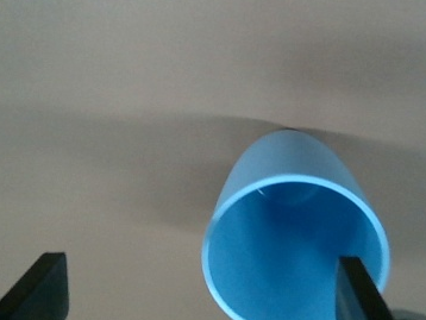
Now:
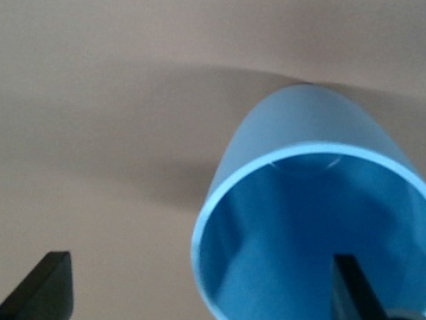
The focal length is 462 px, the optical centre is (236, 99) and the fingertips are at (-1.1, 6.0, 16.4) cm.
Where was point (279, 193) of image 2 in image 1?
[265, 214]
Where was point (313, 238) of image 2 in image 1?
[293, 251]
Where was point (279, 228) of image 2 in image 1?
[266, 243]
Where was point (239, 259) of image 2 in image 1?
[235, 264]
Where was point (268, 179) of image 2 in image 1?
[257, 202]
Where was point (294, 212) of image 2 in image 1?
[278, 231]
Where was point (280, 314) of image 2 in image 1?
[267, 305]
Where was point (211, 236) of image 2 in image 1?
[217, 240]
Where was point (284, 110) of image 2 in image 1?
[273, 148]
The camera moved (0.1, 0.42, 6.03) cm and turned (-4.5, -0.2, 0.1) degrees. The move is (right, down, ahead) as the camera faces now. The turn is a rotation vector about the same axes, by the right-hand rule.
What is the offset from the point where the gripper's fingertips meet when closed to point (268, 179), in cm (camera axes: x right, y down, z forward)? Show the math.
Same point in image 1: (257, 202)
Lens distortion: small, but the point shifts too little to triangulate reliably
Estimated depth ~ 23.5 cm
Right of the camera = (x - centre x) * depth / focal length = (268 - 236) * 23.5 / 462 = 1.6 cm
Down from the camera = (y - centre y) * depth / focal length = (179 - 99) * 23.5 / 462 = 4.1 cm
From the fingertips = (right, down, depth) - fingertips = (1.6, 4.1, 23.5) - (-1.1, 6.0, 16.4) = (2.7, -1.9, 7.1) cm
Between the fingers? no
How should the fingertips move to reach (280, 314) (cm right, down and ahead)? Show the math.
Same point in image 1: (267, 305)
Lens distortion: small
With the camera's turn undone = (267, 305) rotated by (4.5, 0.2, -0.1) degrees = (268, 263)
Parallax in y = 263 - 314 = -51 px
Pixels from centre = 263 - 99 = 164 px
Depth = (focal length * move down - pixels from centre * move ahead) / parallax = (462 * 0.42 - 164 * 6.03) / (-51) = (194.04 - 988.92) / (-51) = -794.88 / (-51) = 15.6 cm
Right of the camera = (x - centre x) * depth / focal length = (280 - 236) * 15.6 / 462 = 1.5 cm
Down from the camera = (y - centre y) * depth / focal length = (314 - 99) * 15.6 / 462 = 7.3 cm
From the fingertips = (right, down, depth) - fingertips = (1.5, 7.3, 15.6) - (-1.1, 6.0, 16.4) = (2.6, 1.3, -0.8) cm
Between the fingers? maybe
